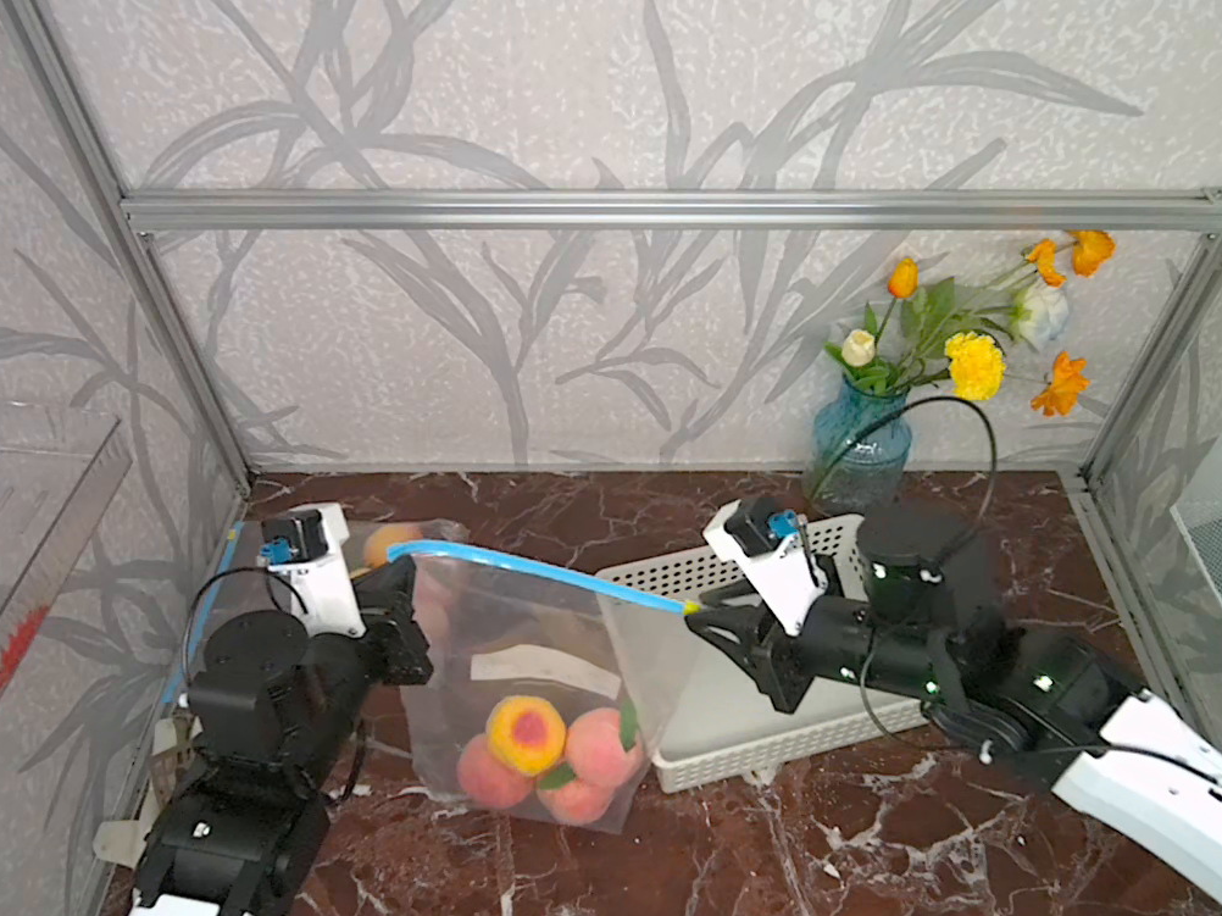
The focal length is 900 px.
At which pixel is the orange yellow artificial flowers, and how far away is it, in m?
(957, 339), 0.946 m
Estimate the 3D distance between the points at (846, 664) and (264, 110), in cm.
79.1
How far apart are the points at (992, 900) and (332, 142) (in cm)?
100.3
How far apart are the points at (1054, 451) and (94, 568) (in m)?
1.218
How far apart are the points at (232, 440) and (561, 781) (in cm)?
68.6
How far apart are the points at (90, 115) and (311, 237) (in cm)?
22.6
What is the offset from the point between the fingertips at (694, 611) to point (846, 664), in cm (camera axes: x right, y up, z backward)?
9.1, -2.7, 10.4
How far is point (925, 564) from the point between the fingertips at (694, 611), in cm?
22.0
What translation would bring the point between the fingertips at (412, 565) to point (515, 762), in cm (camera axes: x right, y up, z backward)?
6.6, -18.4, -11.7
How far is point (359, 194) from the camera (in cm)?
96.4
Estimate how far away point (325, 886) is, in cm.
88.0
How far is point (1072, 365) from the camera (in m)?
0.939
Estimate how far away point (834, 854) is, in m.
0.896
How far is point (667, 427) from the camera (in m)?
1.226
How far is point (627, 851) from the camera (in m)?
0.895
